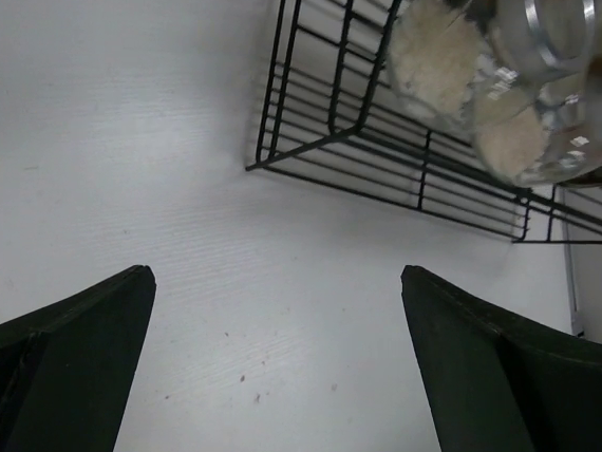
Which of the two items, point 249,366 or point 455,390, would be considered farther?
point 249,366

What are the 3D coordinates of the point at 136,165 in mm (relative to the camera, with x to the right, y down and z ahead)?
(-138, -51, 343)

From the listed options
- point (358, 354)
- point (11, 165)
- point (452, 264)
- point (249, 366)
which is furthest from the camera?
point (452, 264)

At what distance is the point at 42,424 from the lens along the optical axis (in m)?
0.082

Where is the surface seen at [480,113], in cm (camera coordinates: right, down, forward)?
(11.5, -7.2, 26.6)

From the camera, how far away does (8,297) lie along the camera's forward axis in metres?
0.297

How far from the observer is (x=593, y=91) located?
0.254 meters

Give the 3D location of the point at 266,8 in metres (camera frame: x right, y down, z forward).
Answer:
(-0.034, -0.213, 0.404)

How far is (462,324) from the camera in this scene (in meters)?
0.099

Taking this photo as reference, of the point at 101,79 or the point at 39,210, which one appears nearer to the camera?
the point at 39,210

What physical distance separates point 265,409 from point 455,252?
30.9 cm

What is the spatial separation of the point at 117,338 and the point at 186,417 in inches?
11.24

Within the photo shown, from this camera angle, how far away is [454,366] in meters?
0.104

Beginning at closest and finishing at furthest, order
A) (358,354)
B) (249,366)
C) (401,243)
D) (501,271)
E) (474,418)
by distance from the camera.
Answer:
(474,418) < (249,366) < (358,354) < (401,243) < (501,271)

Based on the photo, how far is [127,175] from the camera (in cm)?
33.9

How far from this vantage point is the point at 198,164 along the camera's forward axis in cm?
36.9

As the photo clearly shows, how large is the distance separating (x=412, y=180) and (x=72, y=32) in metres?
0.374

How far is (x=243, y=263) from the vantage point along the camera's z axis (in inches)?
15.39

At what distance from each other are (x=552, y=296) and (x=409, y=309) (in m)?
0.632

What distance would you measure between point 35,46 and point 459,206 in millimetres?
483

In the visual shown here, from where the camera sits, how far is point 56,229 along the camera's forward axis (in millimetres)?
312

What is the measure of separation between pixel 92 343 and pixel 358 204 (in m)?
0.379

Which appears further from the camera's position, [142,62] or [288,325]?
[288,325]
